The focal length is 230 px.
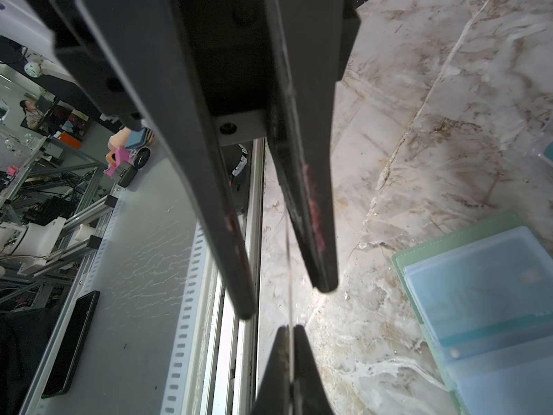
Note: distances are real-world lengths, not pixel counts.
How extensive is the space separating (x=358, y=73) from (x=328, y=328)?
13.47 inches

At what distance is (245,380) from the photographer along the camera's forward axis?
26.2cm

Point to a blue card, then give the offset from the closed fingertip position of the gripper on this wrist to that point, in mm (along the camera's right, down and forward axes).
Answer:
(503, 318), offset (157, 25, 61)

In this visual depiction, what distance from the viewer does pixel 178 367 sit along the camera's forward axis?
1.039 feet

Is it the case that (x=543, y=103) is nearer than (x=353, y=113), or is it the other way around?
(x=543, y=103)

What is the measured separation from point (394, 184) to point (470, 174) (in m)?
0.068

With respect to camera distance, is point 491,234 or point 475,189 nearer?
point 491,234

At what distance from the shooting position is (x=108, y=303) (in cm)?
48.6

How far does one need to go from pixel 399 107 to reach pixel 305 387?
31.5cm

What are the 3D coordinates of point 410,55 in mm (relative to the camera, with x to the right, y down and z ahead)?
(187, -199, 310)

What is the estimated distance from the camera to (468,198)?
0.204m

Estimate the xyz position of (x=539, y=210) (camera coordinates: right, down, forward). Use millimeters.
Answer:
(211, 2, 173)

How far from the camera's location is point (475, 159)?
21.3 centimetres

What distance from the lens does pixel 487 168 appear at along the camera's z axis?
20.4 centimetres

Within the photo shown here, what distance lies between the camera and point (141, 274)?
18.18 inches

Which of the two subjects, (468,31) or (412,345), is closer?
(412,345)

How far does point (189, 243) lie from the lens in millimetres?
414

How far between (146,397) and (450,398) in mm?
361
